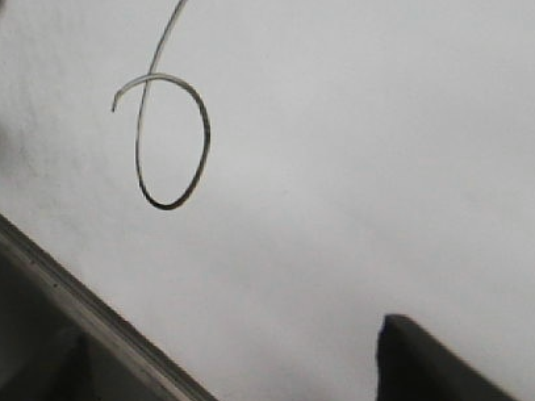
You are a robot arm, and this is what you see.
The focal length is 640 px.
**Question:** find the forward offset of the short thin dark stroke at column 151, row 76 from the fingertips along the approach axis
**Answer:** 160 mm

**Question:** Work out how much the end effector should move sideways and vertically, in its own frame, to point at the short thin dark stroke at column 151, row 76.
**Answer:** 31 mm left, then 25 mm up

